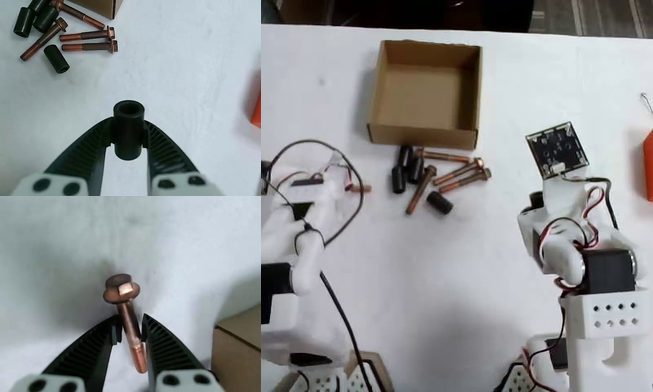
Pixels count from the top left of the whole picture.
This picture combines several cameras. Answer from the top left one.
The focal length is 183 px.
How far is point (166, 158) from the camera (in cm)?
9.7
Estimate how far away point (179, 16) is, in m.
0.283
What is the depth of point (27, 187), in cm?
7.2
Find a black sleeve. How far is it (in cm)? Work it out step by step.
Pixel: (128, 129)
Endpoints: (127, 100), (130, 160)
Size in the image = √((130 - 127)² + (160 - 100)²) = 60 px
True size ≈ 4.4 cm
Depth = focal length · true size / size in the image = 183 · 4.4 / 60 = 13.4 cm
